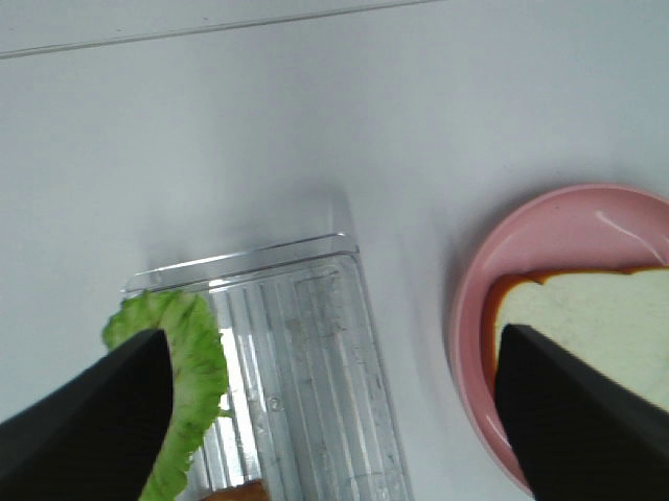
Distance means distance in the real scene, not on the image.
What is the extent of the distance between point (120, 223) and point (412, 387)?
21.7 centimetres

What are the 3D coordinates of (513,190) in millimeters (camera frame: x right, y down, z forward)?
(126, -26, 360)

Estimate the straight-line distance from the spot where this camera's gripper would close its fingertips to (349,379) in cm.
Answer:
22.7

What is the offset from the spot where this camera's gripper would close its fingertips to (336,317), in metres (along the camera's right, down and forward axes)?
(0.002, 0.028, 0.219)

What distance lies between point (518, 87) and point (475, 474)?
0.266m

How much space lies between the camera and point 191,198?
1.102ft

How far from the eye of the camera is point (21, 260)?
321 millimetres

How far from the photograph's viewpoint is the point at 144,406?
0.104 meters

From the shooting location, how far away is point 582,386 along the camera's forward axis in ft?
0.292

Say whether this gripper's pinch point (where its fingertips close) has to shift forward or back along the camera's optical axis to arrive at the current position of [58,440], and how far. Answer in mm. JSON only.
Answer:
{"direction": "back", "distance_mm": 47}

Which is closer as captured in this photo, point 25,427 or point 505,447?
point 25,427

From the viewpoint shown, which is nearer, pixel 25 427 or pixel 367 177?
pixel 25 427

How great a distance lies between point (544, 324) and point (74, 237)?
11.82 inches

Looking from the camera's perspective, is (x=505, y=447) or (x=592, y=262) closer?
(x=505, y=447)

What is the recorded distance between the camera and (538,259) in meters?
0.352

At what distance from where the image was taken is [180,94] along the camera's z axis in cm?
34.0

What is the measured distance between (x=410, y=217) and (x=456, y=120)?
0.076m

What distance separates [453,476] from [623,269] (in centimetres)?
18.0

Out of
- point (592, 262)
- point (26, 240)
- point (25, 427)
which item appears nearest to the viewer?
point (25, 427)

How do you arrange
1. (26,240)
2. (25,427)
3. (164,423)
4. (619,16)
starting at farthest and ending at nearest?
(619,16) → (26,240) → (164,423) → (25,427)

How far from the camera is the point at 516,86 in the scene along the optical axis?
1.203ft

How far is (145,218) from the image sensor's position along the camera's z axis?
1.088 ft

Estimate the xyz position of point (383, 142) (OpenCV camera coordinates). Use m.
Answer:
(0.034, -0.058, 0.353)

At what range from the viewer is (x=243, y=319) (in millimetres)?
334

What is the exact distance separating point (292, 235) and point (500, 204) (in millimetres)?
146

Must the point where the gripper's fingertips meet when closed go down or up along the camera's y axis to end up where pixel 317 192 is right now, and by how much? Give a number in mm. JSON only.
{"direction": "up", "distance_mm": 55}

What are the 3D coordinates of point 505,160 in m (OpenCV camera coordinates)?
(0.120, -0.047, 0.361)
